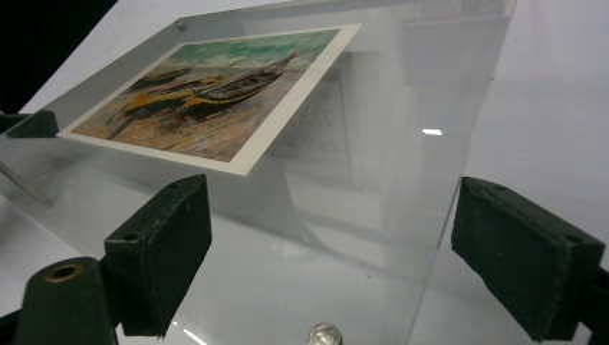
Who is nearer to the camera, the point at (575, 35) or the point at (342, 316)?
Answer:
The point at (342, 316)
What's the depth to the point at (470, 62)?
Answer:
Approximately 16.9 centimeters
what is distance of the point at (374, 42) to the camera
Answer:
Approximately 20.9 centimeters
